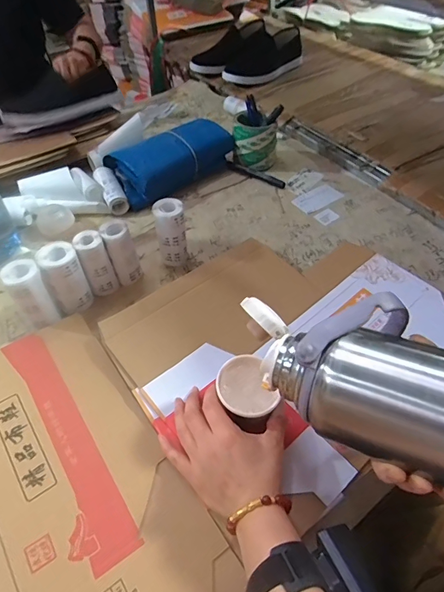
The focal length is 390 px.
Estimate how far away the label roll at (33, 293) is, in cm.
52.7
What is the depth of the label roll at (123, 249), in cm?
57.1
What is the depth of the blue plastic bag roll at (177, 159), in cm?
76.6
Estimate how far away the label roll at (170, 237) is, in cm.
59.7
